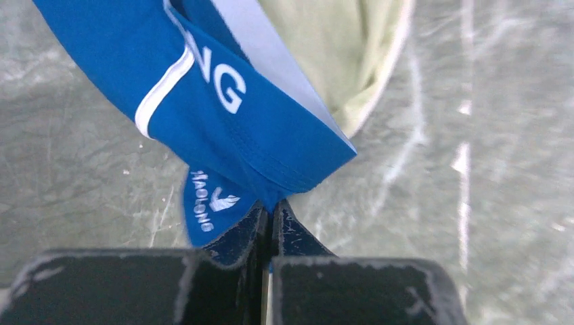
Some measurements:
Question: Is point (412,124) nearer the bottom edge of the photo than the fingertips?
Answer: No.

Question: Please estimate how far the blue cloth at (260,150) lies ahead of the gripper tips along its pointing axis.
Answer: 22 millimetres along the approach axis.

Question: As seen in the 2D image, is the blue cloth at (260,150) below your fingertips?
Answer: No.

